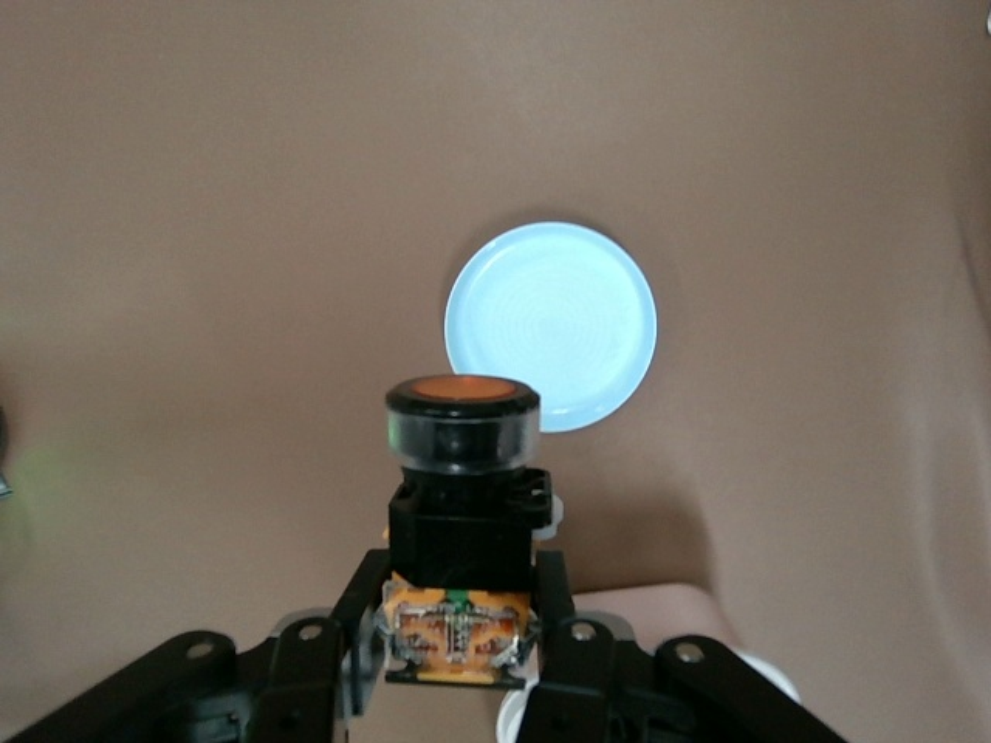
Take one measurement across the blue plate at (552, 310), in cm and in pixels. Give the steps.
True size ≈ 18.4 cm
Edge pixels: (470, 262), (641, 379)
Size in pixels = √((641 − 470)² + (379 − 262)²) = 207 px
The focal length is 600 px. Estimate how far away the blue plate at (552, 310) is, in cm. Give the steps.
Depth = focal length × true size / size in pixels = 600 × 18.4 / 207 = 53.3 cm
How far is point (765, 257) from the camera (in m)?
0.520
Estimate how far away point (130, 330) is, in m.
0.573
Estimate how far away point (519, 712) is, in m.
0.468
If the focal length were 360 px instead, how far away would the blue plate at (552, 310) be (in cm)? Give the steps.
Depth = focal length × true size / size in pixels = 360 × 18.4 / 207 = 32.0 cm
